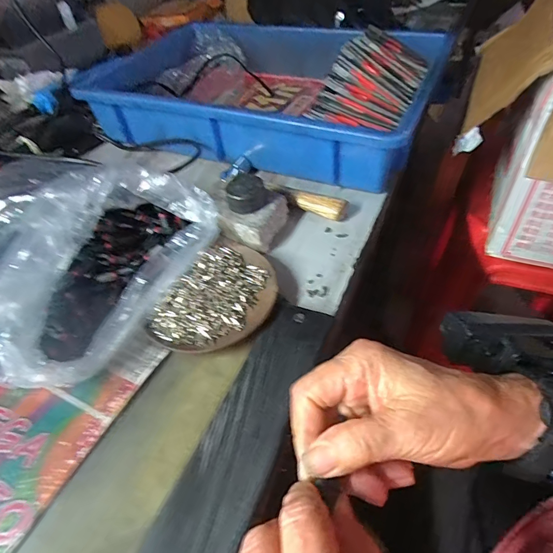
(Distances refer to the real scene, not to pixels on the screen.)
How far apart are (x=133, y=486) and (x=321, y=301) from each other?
190 mm

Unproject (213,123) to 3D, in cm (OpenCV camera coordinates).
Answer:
(-7.2, -17.3, 43.2)

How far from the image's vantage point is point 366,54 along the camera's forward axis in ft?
1.542

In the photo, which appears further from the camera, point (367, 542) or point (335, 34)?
point (335, 34)

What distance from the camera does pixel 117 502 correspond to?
0.767ft

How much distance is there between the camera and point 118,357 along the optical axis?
0.986 ft

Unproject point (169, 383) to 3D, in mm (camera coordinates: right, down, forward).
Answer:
(-80, 80, 283)

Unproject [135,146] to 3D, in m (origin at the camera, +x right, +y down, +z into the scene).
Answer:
(-0.198, -0.182, 0.533)

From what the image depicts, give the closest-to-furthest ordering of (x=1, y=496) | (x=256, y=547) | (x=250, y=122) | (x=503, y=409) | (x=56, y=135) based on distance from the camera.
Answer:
(x=256, y=547), (x=503, y=409), (x=1, y=496), (x=250, y=122), (x=56, y=135)

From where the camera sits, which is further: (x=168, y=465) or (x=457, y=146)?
(x=457, y=146)

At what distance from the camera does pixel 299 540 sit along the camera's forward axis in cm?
14.3

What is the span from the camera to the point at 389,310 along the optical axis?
3.676 ft

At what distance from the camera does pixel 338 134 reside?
1.198 ft

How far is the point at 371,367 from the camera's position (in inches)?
8.00

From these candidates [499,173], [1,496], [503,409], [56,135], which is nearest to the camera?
[503,409]

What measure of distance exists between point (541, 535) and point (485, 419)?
16.9cm

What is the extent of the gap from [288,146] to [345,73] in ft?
0.426

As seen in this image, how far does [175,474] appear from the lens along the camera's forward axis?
24.1 centimetres

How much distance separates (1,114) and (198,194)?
0.396 metres

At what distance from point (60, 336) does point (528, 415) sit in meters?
0.315

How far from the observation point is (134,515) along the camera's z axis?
0.746ft

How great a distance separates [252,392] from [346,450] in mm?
96

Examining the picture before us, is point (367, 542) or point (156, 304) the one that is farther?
point (156, 304)
